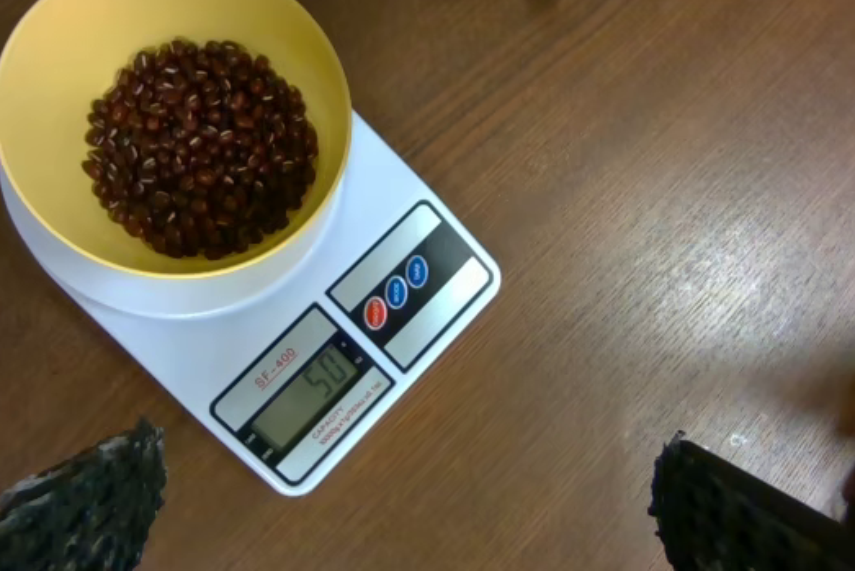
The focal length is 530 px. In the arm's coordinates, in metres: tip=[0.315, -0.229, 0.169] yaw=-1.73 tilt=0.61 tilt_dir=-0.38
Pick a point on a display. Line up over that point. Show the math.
Display: pixel (309, 393)
Going straight down, the gripper lands at: (362, 393)
Offset right in the picture ≈ -0.025 m
Offset up in the picture ≈ 0.001 m
Picture right, in the arm's axes = (cos(yaw), sin(yaw)) = (cos(-1.73), sin(-1.73)) = (-0.159, -0.987)
Picture up, in the arm's axes = (-sin(yaw), cos(yaw)) = (0.987, -0.159)
Move = offset right × picture right + offset up × picture up = -0.025 × (-0.159, -0.987) + 0.001 × (0.987, -0.159) = (0.005, 0.025) m
Goal = tip + move = (0.315, -0.229) + (0.005, 0.025) = (0.320, -0.204) m
Distance to move = √(0.005² + 0.025²) = 0.025 m
Lined up already (within 0.02 m)? 0.025 ≥ 0.02, so no
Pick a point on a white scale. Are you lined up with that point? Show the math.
White scale: pixel (288, 344)
Going straight down, the gripper lands at: (362, 393)
Offset right in the picture ≈ -0.035 m
Offset up in the picture ≈ 0.024 m
Picture right, in the arm's axes = (cos(yaw), sin(yaw)) = (cos(-1.73), sin(-1.73)) = (-0.159, -0.987)
Picture up, in the arm's axes = (-sin(yaw), cos(yaw)) = (0.987, -0.159)
Move = offset right × picture right + offset up × picture up = -0.035 × (-0.159, -0.987) + 0.024 × (0.987, -0.159) = (0.029, 0.031) m
Goal = tip + move = (0.315, -0.229) + (0.029, 0.031) = (0.344, -0.198) m
Distance to move = √(0.029² + 0.031²) = 0.042 m
Lined up (within 0.02 m)? 0.042 ≥ 0.02, so no
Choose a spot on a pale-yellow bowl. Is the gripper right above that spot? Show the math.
Pale-yellow bowl: pixel (87, 25)
Going straight down, the gripper lands at: (362, 393)
Offset right in the picture ≈ -0.111 m
Offset up in the picture ≈ 0.140 m
Picture right, in the arm's axes = (cos(yaw), sin(yaw)) = (cos(-1.73), sin(-1.73)) = (-0.159, -0.987)
Picture up, in the arm's axes = (-sin(yaw), cos(yaw)) = (0.987, -0.159)
Move = offset right × picture right + offset up × picture up = -0.111 × (-0.159, -0.987) + 0.140 × (0.987, -0.159) = (0.156, 0.087) m
Goal = tip + move = (0.315, -0.229) + (0.156, 0.087) = (0.471, -0.142) m
Distance to move = √(0.156² + 0.087²) = 0.179 m
Lined up (within 0.02 m)? 0.179 ≥ 0.02, so no
